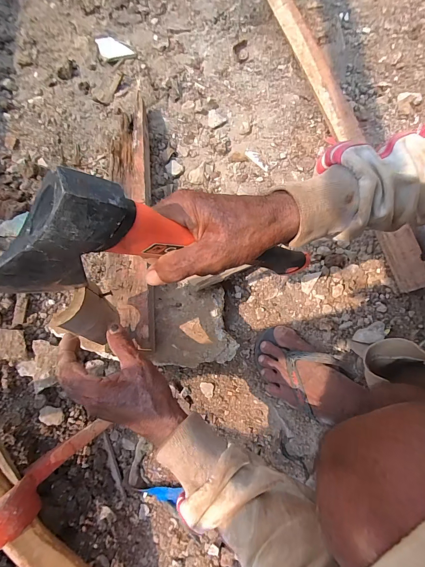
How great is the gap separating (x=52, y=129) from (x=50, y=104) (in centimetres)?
6.6

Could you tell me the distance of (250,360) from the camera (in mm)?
536

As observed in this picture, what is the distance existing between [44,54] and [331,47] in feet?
2.06

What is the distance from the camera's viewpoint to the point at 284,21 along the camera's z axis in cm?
60.0

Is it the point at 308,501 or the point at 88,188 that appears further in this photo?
the point at 308,501

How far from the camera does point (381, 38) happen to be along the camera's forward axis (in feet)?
2.19

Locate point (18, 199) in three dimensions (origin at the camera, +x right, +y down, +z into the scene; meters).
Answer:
(-0.376, -0.162, 0.585)

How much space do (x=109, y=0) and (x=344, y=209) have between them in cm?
82.9

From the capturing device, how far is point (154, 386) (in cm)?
31.4

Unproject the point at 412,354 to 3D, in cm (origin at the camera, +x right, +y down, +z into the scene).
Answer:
(18.2, 6.5, 27.4)

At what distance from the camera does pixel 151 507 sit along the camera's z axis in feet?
1.63

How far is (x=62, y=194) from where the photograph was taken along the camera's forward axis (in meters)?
0.15

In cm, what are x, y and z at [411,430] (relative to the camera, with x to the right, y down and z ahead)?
(7.8, 5.8, 11.9)

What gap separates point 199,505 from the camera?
0.898ft

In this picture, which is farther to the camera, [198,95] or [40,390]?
[198,95]

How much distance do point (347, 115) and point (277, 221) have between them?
17.69 inches

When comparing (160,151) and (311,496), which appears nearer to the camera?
(311,496)

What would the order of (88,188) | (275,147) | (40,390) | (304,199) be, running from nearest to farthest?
(88,188), (304,199), (40,390), (275,147)

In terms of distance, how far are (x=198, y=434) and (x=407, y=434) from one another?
0.757 feet

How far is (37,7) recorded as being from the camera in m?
0.71

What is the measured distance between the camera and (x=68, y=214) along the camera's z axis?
0.16 meters

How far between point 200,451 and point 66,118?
2.232 ft

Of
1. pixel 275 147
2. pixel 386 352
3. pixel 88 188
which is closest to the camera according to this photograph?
pixel 88 188
